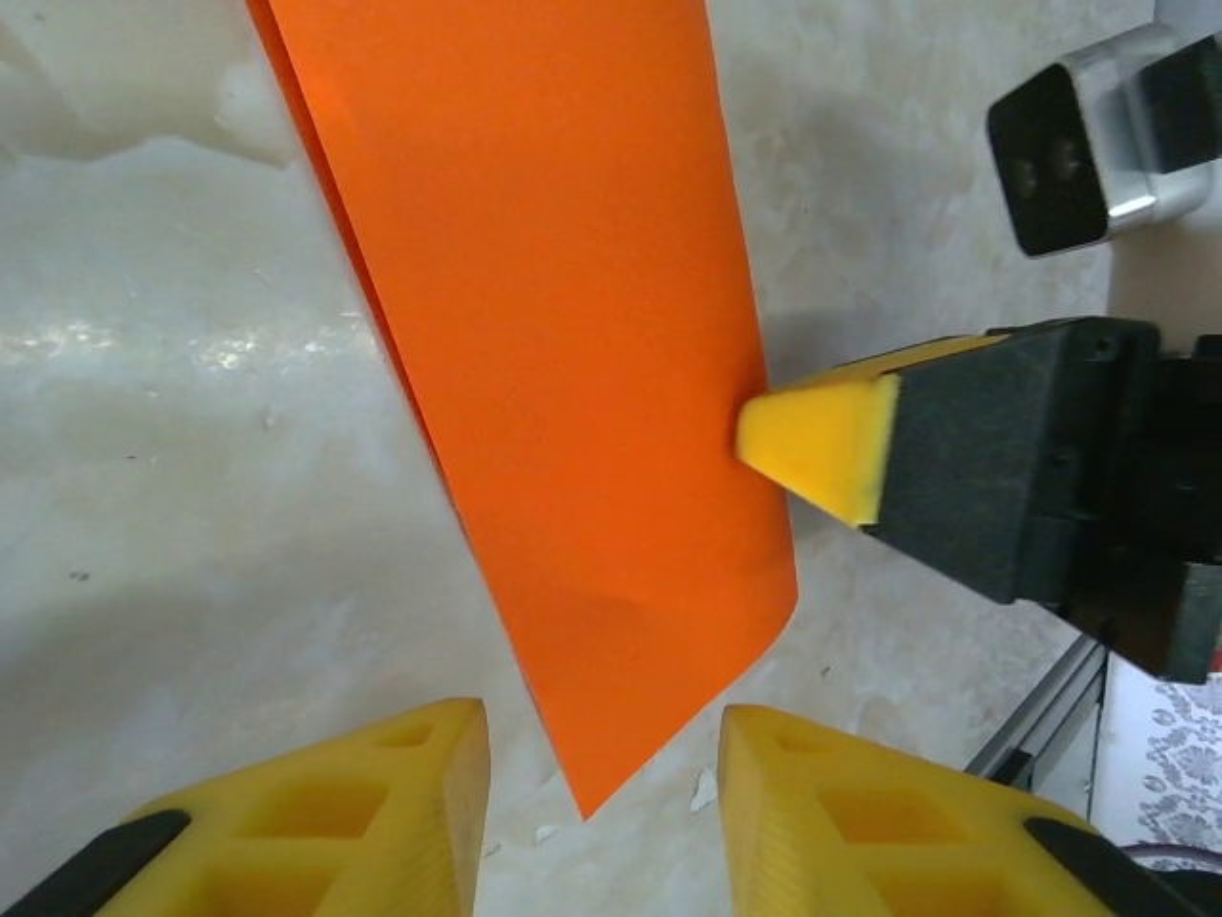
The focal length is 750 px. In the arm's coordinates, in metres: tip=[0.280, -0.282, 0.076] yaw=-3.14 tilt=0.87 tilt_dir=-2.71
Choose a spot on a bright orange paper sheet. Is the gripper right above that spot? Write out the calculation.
Bright orange paper sheet: pixel (524, 161)
Going straight down, the gripper lands at: (357, 622)
Error right in the picture ≈ 0.036 m
Error up in the picture ≈ 0.085 m
Picture right, in the arm's axes = (cos(yaw), sin(yaw)) = (cos(-3.14), sin(-3.14)) = (-1.000, -0.002)
Picture up, in the arm's axes = (-sin(yaw), cos(yaw)) = (0.002, -1.000)
Move = error right × picture right + error up × picture up = 0.036 × (-1.000, -0.002) + 0.085 × (0.002, -1.000) = (-0.036, -0.085) m
New position = tip + move = (0.280, -0.282) + (-0.036, -0.085) = (0.244, -0.367) m
Distance to move = √((-0.036)² + (-0.085)²) = 0.092 m
Lined up (within 0.02 m)? 0.092 ≥ 0.02, so no
